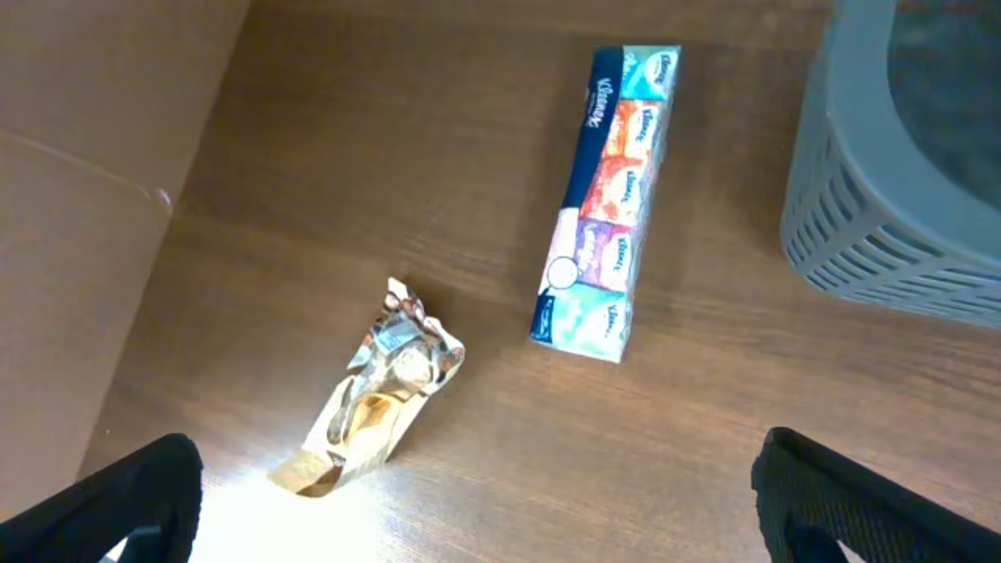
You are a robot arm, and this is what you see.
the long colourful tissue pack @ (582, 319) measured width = 6.8 centimeters
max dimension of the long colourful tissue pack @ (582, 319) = 26.6 centimeters
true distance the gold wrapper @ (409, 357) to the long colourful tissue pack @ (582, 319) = 15.3 centimeters
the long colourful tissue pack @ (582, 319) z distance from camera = 39.7 centimeters
